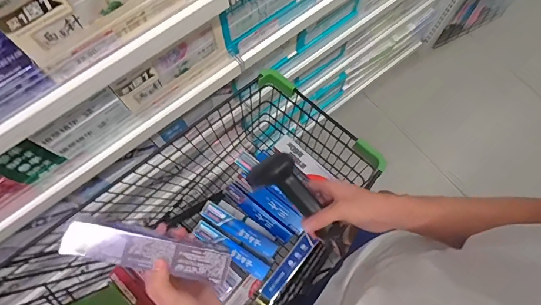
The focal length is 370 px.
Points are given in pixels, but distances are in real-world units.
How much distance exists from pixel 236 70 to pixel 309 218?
441 millimetres

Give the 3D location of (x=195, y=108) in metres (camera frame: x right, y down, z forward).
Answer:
(-0.181, -0.106, 0.885)

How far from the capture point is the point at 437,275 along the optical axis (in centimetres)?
36.7

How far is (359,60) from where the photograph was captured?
134.7 centimetres

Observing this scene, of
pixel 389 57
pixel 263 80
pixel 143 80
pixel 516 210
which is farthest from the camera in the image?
pixel 389 57

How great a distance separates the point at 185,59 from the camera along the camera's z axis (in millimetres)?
693

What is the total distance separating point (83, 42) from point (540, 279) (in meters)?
0.562

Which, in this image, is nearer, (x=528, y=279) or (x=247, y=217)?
(x=528, y=279)

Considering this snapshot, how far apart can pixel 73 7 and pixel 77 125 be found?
23.9 cm

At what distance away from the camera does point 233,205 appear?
3.319 feet

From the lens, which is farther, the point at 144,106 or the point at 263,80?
the point at 263,80

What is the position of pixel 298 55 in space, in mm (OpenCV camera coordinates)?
(78, -273, 1027)

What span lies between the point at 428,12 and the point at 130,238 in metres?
1.391

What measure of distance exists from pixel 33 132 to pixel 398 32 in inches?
48.80

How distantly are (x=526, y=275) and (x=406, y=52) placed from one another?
4.800ft

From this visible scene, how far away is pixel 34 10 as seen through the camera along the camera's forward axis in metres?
0.427

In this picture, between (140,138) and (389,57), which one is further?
(389,57)

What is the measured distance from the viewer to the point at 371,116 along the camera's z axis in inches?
64.08

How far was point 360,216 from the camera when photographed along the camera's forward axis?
0.496 m

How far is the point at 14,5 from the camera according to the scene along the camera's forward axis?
408 millimetres

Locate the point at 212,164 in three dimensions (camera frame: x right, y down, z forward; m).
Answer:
(-0.160, 0.033, 1.015)

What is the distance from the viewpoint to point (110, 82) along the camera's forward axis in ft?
1.994

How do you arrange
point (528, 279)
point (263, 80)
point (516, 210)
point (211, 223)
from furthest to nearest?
point (211, 223) → point (263, 80) → point (516, 210) → point (528, 279)
